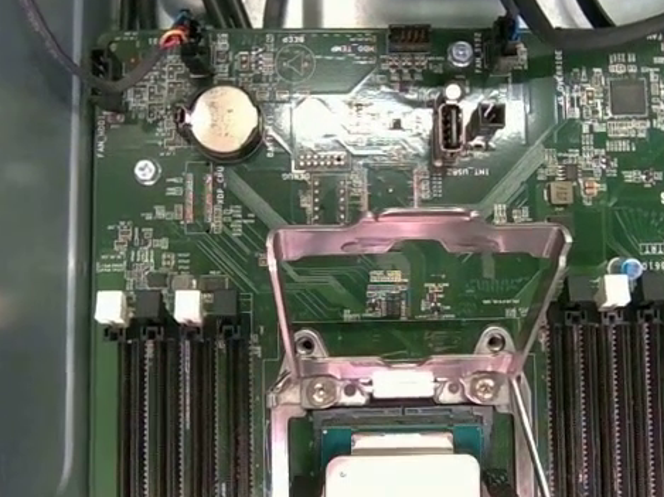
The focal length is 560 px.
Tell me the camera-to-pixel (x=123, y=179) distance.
The camera is 17.2 cm from pixel (x=123, y=179).
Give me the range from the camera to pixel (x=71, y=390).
Depth: 15.9 cm.
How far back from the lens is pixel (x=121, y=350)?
Somewhere near 16.3 cm.
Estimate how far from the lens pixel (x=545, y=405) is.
Somewhere near 15.9 cm.
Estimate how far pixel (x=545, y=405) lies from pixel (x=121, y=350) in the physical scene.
Just about 12.4 cm.
